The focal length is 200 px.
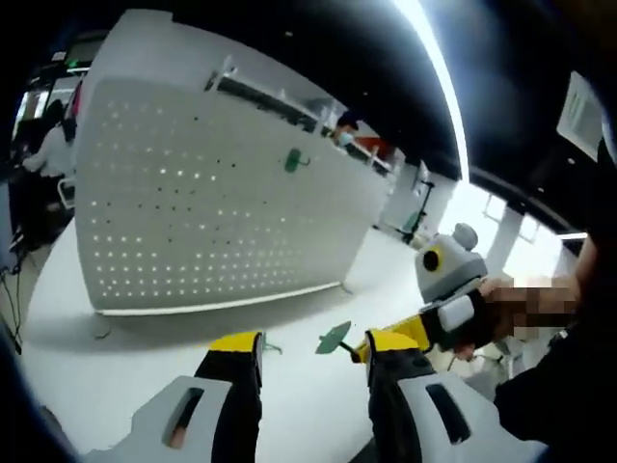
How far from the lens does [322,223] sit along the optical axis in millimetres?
475

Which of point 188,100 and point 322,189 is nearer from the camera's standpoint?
point 188,100

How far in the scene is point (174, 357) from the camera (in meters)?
0.23

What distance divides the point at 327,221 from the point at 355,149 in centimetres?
332.1

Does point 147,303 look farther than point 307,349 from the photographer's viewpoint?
No

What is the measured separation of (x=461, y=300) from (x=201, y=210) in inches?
13.07

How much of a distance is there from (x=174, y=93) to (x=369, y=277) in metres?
0.85

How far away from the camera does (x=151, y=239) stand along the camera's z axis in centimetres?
23.5

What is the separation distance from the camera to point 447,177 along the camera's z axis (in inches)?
169.29

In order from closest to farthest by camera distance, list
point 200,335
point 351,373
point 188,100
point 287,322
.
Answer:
point 188,100 → point 200,335 → point 351,373 → point 287,322

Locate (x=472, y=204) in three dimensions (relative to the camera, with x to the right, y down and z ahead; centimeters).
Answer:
(392.4, -76.1, 380.9)

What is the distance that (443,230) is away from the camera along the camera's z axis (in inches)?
167.74

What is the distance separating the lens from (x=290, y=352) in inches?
13.48

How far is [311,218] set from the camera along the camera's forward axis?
44.3cm

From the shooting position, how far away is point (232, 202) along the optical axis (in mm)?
304

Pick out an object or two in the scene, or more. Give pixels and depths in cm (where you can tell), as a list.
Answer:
- green hook (335,338)
- white perforated mounting plate (212,203): 28.2 cm
- white table (318,415)

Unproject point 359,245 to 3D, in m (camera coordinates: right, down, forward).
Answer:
(0.153, 0.030, 0.648)

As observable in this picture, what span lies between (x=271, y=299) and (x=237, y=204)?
0.26 m
